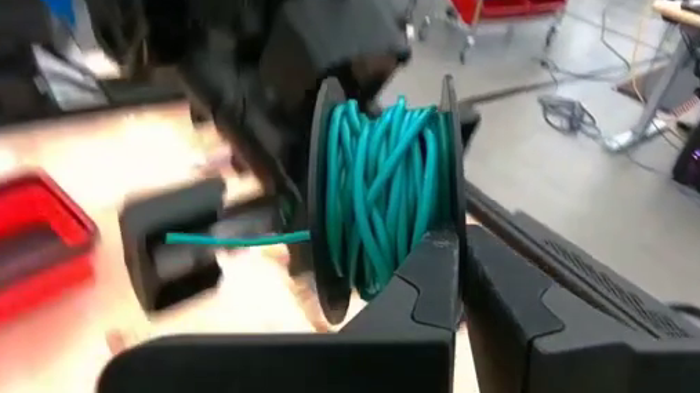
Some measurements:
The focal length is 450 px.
Relative to the jaws, the side-to-side position of the black spool at (319,211) is 3.5 cm to the left.
In the gripper's own frame, the black spool at (319,211)'s up/down displacement from the approach line is 0.5 cm up.
